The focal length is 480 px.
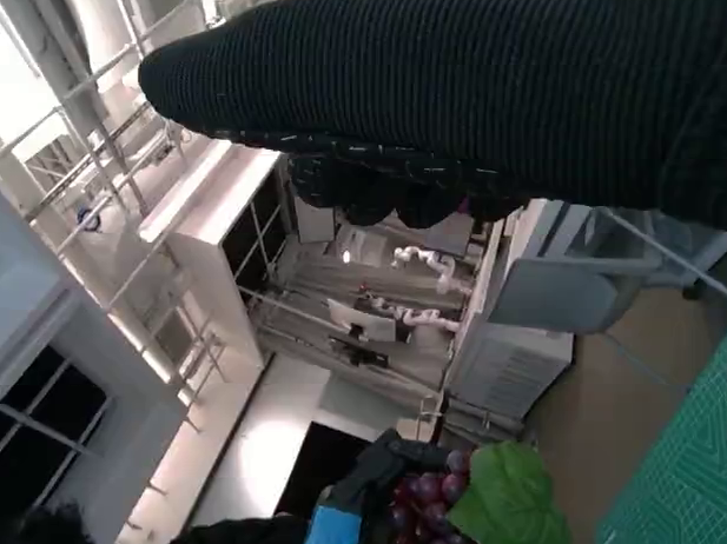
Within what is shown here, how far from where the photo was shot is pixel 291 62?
8.1 cm

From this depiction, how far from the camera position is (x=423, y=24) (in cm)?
7.3

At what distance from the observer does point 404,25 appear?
74mm

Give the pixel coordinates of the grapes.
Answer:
(421,502)

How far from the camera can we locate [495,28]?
0.225 ft

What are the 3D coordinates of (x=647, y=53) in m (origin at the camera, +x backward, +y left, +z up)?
(-0.061, -0.037, 0.028)

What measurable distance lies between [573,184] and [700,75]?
0.79 inches

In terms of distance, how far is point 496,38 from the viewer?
0.07 metres

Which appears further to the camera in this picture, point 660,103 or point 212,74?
point 212,74

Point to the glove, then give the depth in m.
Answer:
(486,95), 0.071 m

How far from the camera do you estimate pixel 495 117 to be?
0.233 feet

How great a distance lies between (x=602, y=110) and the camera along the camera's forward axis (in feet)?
0.21

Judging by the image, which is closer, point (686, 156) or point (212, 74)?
point (686, 156)

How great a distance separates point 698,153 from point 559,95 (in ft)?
0.06

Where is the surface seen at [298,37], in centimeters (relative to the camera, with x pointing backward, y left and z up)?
(-8.1, 1.1, 4.0)

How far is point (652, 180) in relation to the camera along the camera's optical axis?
68mm

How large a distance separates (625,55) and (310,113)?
0.160 feet
